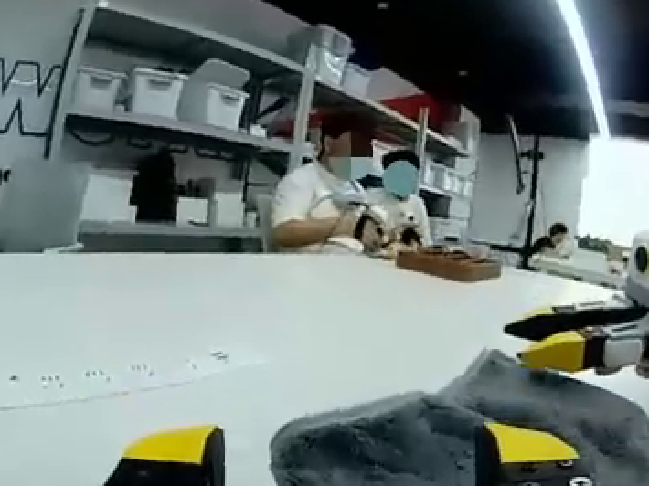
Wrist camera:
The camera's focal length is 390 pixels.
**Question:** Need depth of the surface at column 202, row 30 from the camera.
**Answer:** About 1839 mm.

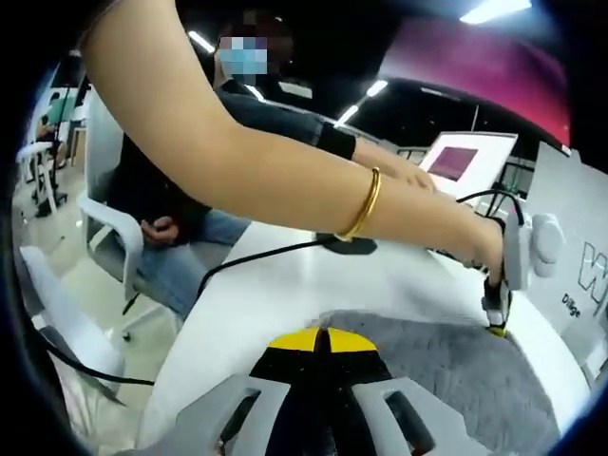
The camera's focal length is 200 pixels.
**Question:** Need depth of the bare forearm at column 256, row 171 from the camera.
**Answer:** About 120 mm.

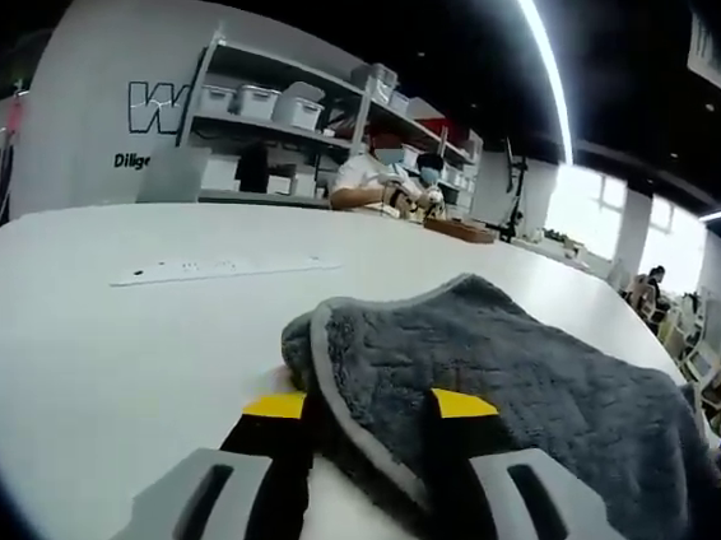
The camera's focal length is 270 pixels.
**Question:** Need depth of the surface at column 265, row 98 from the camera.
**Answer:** About 1574 mm.

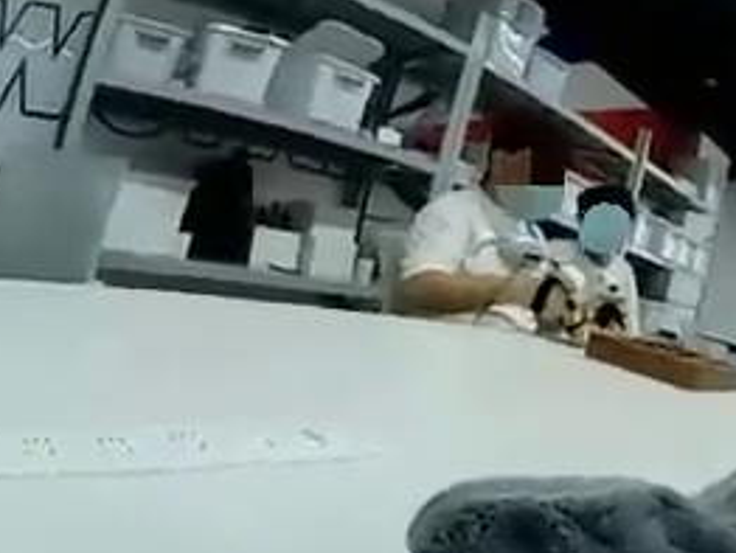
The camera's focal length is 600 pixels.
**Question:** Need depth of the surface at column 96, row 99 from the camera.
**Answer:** About 2152 mm.

